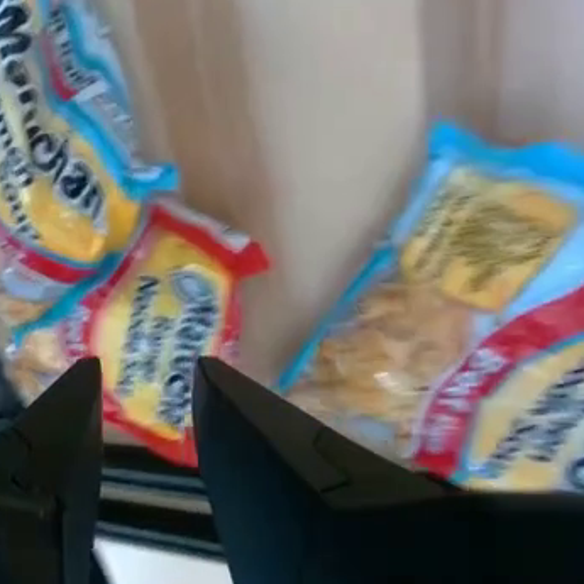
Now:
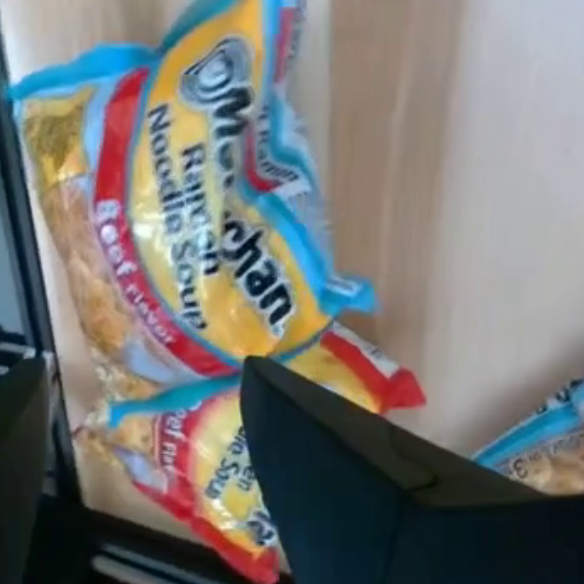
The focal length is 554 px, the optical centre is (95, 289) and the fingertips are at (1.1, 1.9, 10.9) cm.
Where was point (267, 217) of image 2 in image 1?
[71, 123]
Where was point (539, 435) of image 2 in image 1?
[372, 274]
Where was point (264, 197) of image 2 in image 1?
[65, 105]
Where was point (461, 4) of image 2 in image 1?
out of view
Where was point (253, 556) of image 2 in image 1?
[178, 443]
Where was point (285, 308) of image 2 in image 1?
[99, 204]
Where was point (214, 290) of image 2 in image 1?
[34, 201]
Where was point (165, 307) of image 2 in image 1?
[5, 226]
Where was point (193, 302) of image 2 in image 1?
[22, 216]
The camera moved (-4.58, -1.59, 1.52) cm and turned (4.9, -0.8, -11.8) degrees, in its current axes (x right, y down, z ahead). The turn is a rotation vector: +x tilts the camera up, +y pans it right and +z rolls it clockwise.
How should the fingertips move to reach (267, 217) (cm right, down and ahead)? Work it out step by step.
Match in image 1: (71, 123)
Lens distortion: small
Without the rotation = (71, 123) rotated by (-4.9, 0.8, 11.8) degrees = (108, 173)
Shift in x = 108 − 267 = -159 px
Pixels from centre = 108 − 95 = 13 px
Depth = (focal length × move right − pixels from centre × move ahead) / shift = (554 × (-4.58) − 13 × 1.52) / (-159) = (-2537.32 − 19.76) / (-159) = -2557.08 / (-159) = 16.1 cm
Right of the camera = (x − centre x) × depth / focal length = (267 − 95) × 16.1 / 554 = 5.0 cm
Down from the camera = (y − centre y) × depth / focal length = (217 − 289) × 16.1 / 554 = -2.1 cm
From the fingertips = (right, down, depth) − fingertips = (5.0, -2.1, 16.1) − (1.1, 1.9, 10.9) = (3.9, -4.0, 5.2) cm
Would closing now pinch that exact spot? no
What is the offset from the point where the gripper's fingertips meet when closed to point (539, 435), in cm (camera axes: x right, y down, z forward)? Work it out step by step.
Match in image 1: (372, 274)
Lens distortion: small
Without the rotation = (372, 274) rotated by (-4.9, 0.8, 11.8) degrees = (376, 380)
Shift in x = 376 − 539 = -163 px
Pixels from centre = 376 − 95 = 281 px
Depth = (focal length × move right − pixels from centre × move ahead) / shift = (554 × (-4.58) − 281 × 1.52) / (-163) = (-2537.32 − 427.12) / (-163) = -2964.44 / (-163) = 18.2 cm
Right of the camera ≈ 14.8 cm
Down from the camera ≈ 4.9 cm
From the fingertips = (right, down, depth) − fingertips = (14.8, 4.9, 18.2) − (1.1, 1.9, 10.9) = (13.7, 3.0, 7.3) cm
Would closing now pinch that exact spot? no
